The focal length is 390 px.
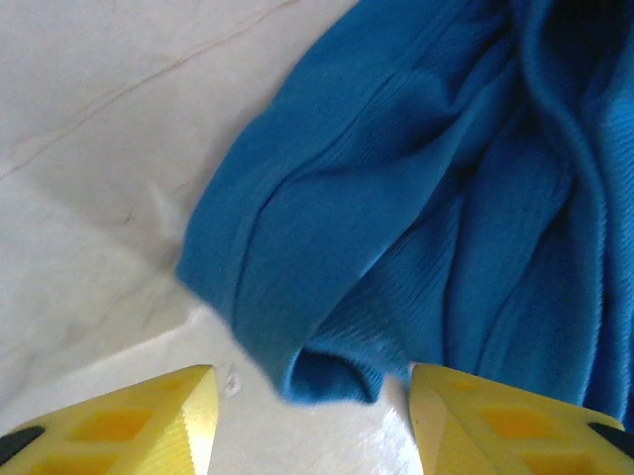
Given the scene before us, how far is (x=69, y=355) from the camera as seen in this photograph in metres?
0.097

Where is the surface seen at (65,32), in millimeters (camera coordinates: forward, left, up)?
(79, 51, 43)

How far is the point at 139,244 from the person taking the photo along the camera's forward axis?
0.097m

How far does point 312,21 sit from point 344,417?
5.26 inches

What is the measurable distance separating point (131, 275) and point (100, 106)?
0.134ft

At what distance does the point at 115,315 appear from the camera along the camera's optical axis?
0.099 meters

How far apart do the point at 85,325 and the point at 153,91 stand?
2.35 inches

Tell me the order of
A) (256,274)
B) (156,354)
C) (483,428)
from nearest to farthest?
1. (483,428)
2. (256,274)
3. (156,354)

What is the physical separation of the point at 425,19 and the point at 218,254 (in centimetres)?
8.8

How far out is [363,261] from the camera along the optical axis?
3.15 inches

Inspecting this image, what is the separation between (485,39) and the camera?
11.8 cm

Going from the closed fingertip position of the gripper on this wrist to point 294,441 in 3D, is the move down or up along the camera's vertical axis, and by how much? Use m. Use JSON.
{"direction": "down", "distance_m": 0.038}

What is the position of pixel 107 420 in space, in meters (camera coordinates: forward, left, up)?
(0.070, 0.037, -0.033)

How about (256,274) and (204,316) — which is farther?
(204,316)

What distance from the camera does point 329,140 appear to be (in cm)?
9.0

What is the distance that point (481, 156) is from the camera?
0.400ft

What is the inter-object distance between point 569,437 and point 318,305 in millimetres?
46

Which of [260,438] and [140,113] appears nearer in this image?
[140,113]

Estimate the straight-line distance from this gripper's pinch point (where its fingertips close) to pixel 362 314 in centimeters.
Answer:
2.1

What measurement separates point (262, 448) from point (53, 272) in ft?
0.292

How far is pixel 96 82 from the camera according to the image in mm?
84

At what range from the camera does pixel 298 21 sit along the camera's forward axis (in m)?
0.100

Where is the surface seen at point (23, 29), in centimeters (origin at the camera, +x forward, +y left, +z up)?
(7.6, 5.7, 4.2)

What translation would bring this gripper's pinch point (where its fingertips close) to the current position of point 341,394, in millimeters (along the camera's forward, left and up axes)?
(20, -8, -10)

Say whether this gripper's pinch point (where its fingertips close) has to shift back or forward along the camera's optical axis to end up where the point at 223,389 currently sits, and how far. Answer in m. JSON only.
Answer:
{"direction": "forward", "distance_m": 0.027}

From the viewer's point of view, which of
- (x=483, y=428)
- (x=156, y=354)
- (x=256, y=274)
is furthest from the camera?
(x=156, y=354)

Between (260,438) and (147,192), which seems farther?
(260,438)
